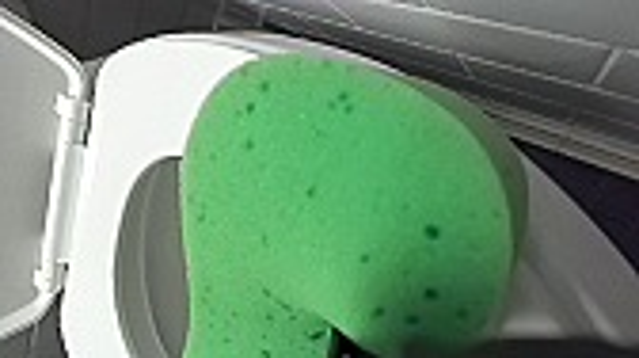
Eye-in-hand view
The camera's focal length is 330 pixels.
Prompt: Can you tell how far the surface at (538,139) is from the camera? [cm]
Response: 44.0 cm or so.

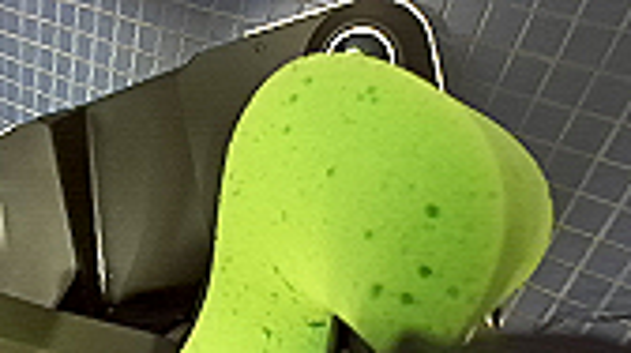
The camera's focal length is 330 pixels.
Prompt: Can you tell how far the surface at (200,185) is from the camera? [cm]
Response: 32.0 cm or so.

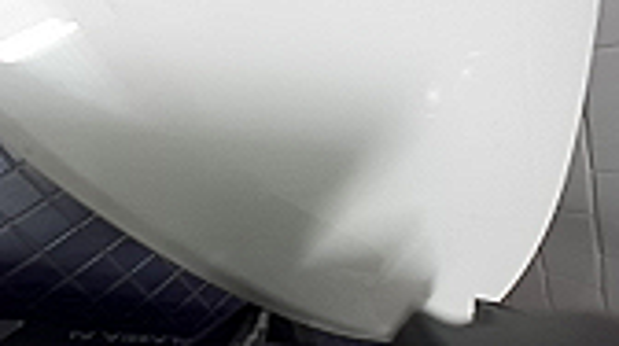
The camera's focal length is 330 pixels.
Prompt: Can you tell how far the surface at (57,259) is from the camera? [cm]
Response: 46.1 cm or so.

